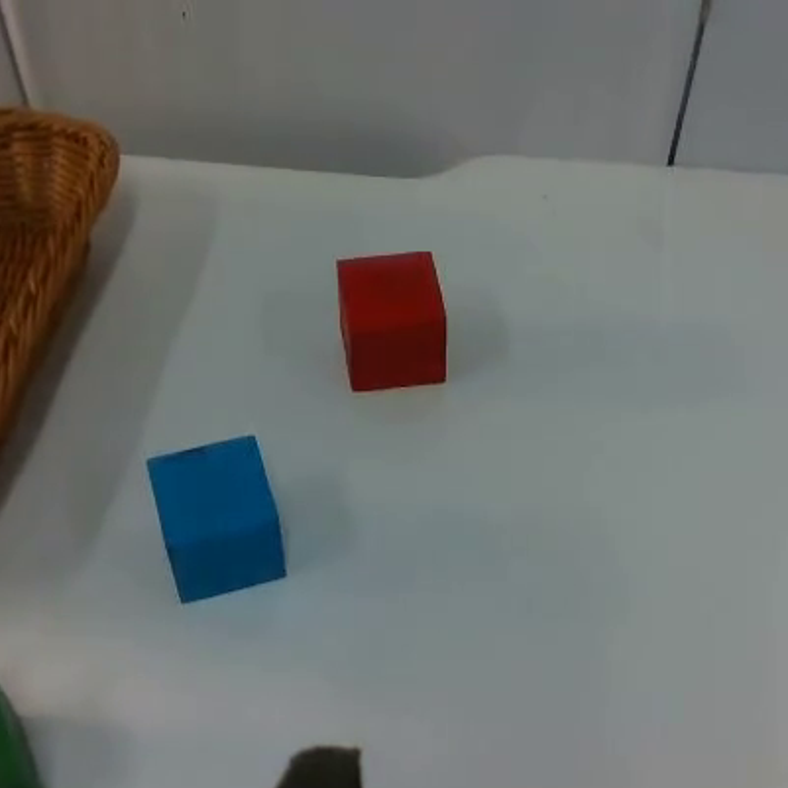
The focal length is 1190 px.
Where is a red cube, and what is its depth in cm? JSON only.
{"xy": [392, 315], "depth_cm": 58.3}
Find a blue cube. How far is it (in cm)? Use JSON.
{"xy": [213, 496], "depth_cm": 52.0}
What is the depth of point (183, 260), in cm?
67.4
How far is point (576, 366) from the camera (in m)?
0.63
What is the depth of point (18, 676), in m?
0.52
